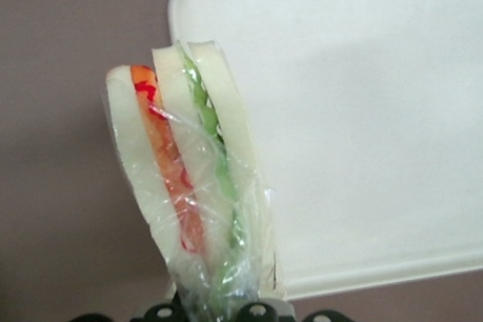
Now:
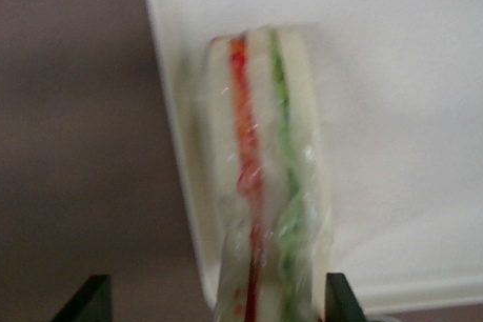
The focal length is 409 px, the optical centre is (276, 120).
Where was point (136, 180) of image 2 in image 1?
hidden
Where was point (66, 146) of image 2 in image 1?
[104, 158]
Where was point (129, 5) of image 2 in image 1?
hidden
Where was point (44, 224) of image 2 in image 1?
[80, 223]
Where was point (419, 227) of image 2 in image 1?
[370, 219]
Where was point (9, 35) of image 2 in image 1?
[70, 74]
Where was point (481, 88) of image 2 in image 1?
[406, 112]
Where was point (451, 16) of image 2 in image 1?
[382, 62]
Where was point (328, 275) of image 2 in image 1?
on the gripper
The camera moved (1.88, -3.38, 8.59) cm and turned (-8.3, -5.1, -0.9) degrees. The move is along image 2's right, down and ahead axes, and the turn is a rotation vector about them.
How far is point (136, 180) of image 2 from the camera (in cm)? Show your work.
In image 1: hidden, so can't triangulate
Estimated depth ≈ 24.3 cm
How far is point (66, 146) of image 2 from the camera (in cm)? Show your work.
In image 1: (104, 158)
Lens distortion: small
With the camera's turn undone = (104, 158) rotated by (8.3, 5.1, 0.9) degrees = (146, 96)
Disparity in x = 146 - 66 = 80 px
Pixels from centre = 146 - 276 = -130 px
Depth = (focal length × move right - pixels from centre × move ahead) / disparity = (409 × 1.88 - (-130) × 8.59) / 80 = (768.92 - (-1116.7)) / 80 = 1885.62 / 80 = 23.6 cm
